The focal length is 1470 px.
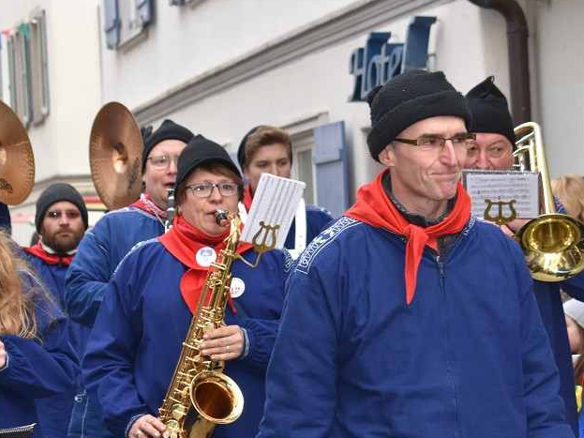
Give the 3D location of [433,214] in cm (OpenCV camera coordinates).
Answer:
(39, -1, 403)

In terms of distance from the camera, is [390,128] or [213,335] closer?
[390,128]

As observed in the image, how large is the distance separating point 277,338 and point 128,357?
1605 mm

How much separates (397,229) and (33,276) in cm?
217

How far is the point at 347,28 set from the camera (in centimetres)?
1288

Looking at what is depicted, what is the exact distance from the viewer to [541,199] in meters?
5.42

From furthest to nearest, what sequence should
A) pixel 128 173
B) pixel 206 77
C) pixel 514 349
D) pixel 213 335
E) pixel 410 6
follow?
pixel 206 77 > pixel 410 6 > pixel 128 173 > pixel 213 335 > pixel 514 349

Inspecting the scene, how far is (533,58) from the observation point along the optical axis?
10.6 metres

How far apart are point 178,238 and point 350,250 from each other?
1.70 m

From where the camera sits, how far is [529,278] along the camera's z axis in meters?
4.12

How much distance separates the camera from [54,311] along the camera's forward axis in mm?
5668

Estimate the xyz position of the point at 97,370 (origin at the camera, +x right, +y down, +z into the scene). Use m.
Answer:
(-0.71, 0.55, 5.39)

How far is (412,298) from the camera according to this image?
387cm

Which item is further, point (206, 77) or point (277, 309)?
point (206, 77)

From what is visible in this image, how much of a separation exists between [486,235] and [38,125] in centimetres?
2185

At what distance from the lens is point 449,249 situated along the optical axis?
3.96 m

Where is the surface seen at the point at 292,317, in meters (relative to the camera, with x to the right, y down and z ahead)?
(0.00, 0.26, 3.95)

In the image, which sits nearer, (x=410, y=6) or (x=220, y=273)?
(x=220, y=273)

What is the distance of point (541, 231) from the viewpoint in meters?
5.36

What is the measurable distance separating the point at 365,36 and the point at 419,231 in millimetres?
8734

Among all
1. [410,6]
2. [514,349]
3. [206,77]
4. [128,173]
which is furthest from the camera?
[206,77]

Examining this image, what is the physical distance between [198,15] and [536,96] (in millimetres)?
6825

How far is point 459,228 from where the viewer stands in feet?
13.0
